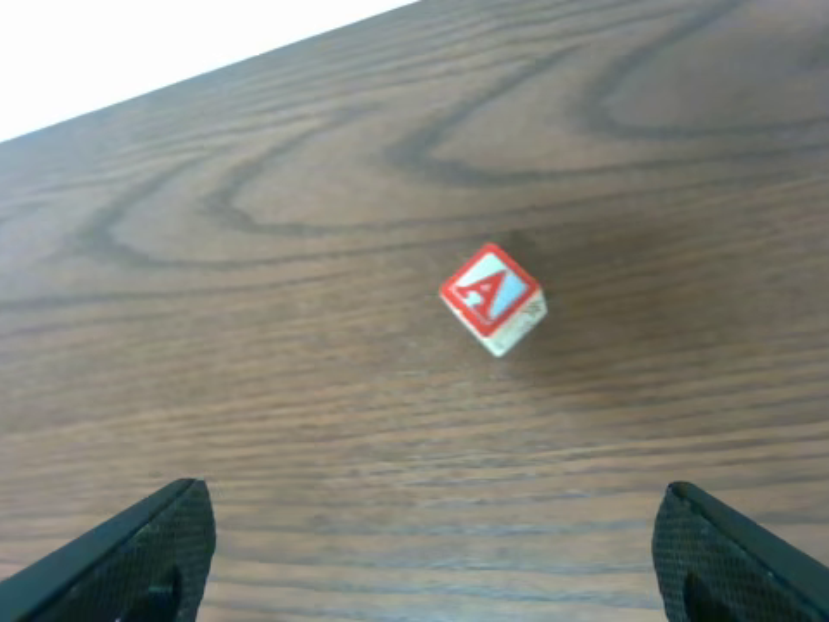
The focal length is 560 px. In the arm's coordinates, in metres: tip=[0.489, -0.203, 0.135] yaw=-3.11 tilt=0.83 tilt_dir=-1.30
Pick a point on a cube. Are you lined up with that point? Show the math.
Cube: pixel (491, 294)
Going straight down, the gripper lands at: (514, 513)
Offset right in the picture ~ -0.002 m
Offset up in the picture ~ 0.081 m
Picture right, in the arm's axes = (cos(yaw), sin(yaw)) = (cos(-3.11), sin(-3.11)) = (-1.000, -0.032)
Picture up, in the arm's axes = (-sin(yaw), cos(yaw)) = (0.032, -1.000)
Move = offset right * picture right + offset up * picture up = -0.002 * (-1.000, -0.032) + 0.081 * (0.032, -1.000) = (0.005, -0.081) m
Target = tip + move = (0.489, -0.203) + (0.005, -0.081) = (0.494, -0.284) m
Distance to move = sqrt(0.005**2 + (-0.081)**2) = 0.081 m
Lined up (within 0.02 m)? 0.081 >= 0.02, so no
